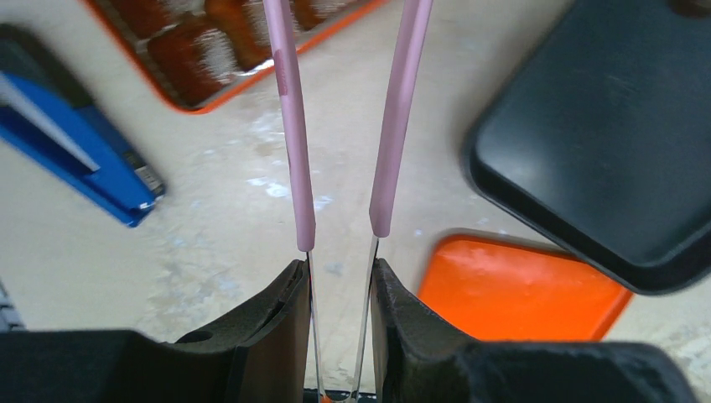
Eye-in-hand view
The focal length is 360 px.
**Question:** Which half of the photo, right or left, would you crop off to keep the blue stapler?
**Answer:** right

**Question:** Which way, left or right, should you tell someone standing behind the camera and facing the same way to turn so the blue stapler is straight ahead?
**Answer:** left

